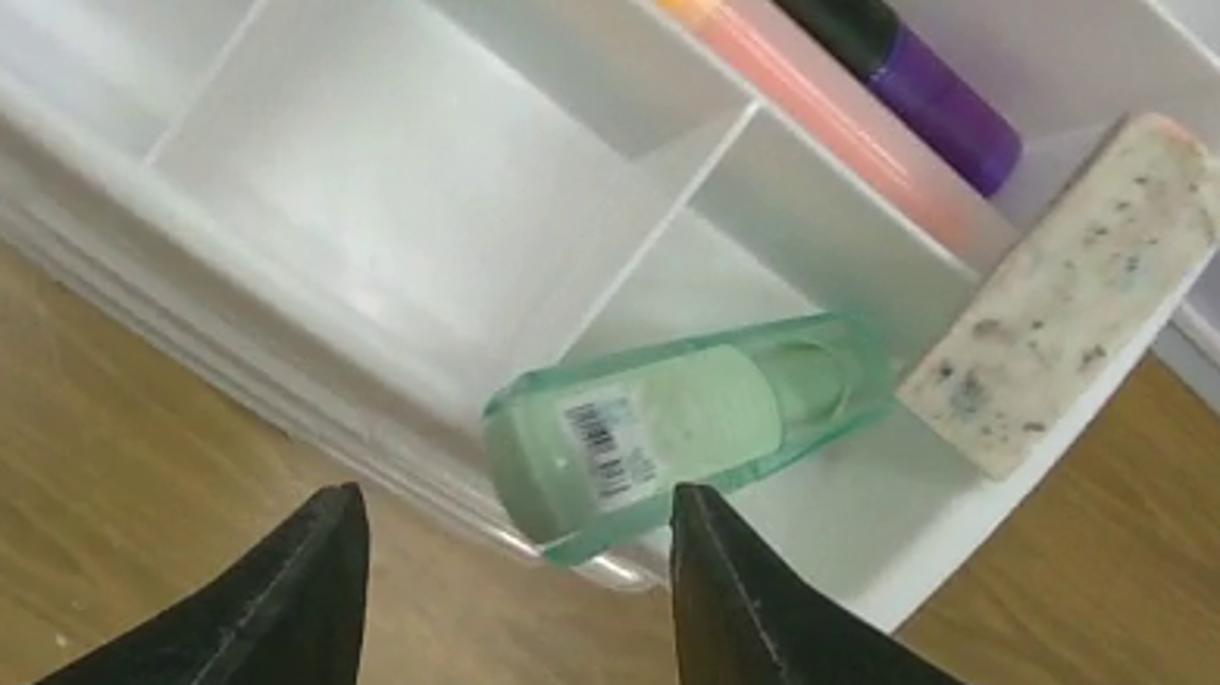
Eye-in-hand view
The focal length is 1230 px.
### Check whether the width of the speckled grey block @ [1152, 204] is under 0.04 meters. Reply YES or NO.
YES

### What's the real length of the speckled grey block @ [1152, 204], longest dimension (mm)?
53 millimeters

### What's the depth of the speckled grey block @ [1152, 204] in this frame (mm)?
168 millimeters

